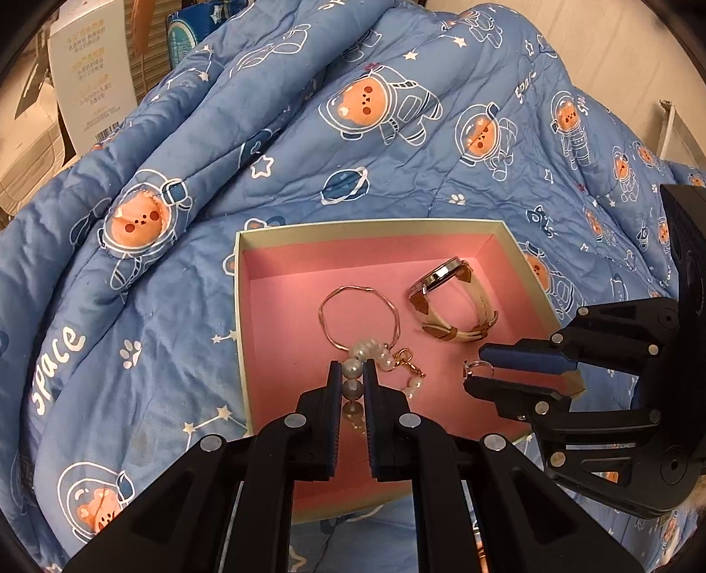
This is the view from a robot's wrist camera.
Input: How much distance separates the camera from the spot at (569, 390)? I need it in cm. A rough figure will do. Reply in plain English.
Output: The camera is separated from the spot at (569, 390) by 14 cm.
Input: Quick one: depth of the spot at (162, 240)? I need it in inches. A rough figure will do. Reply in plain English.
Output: Along the camera's viewing axis, the spot at (162, 240) is 6 in out.
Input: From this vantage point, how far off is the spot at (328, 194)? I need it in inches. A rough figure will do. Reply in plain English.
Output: The camera sees the spot at (328, 194) at a depth of 9 in.
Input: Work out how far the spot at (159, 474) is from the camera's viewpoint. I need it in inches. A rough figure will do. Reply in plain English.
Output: The spot at (159, 474) appears at a camera distance of 4 in.
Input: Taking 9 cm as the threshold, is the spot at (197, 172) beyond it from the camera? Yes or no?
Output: yes
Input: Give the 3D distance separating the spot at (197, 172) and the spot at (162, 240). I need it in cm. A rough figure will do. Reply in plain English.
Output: Measured in 3D, the distance from the spot at (197, 172) to the spot at (162, 240) is 5 cm.
